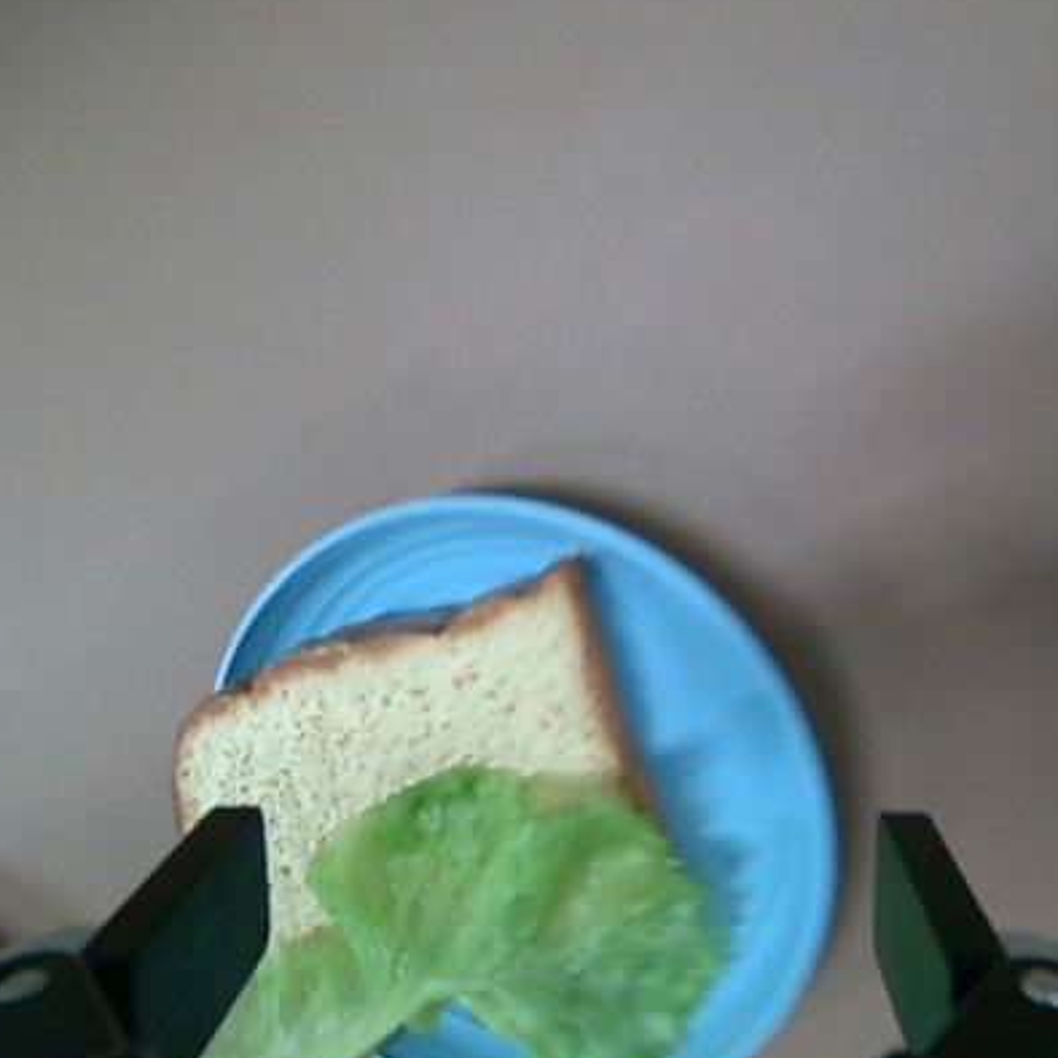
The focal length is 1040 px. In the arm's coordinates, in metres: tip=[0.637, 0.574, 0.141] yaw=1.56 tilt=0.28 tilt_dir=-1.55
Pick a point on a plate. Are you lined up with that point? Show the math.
Plate: at (723, 726)
Where the gripper would land: (737, 618)
Gap right in the picture ≈ -0.007 m
Gap up in the picture ≈ -0.038 m
Picture right, in the arm's axes = (cos(yaw), sin(yaw)) = (cos(1.56), sin(1.56)) = (0.011, 1.000)
Picture up, in the arm's axes = (-sin(yaw), cos(yaw)) = (-1.000, 0.011)
Move = gap right × picture right + gap up × picture up = -0.007 × (0.011, 1.000) + (-0.038) × (-1.000, 0.011) = (0.038, -0.007) m
Target = tip + move = (0.637, 0.574) + (0.038, -0.007) = (0.675, 0.567) m
Length of the move = √(0.038² + (-0.007)²) = 0.039 m
Lined up (within 0.02 m)? 0.039 ≥ 0.02, so no
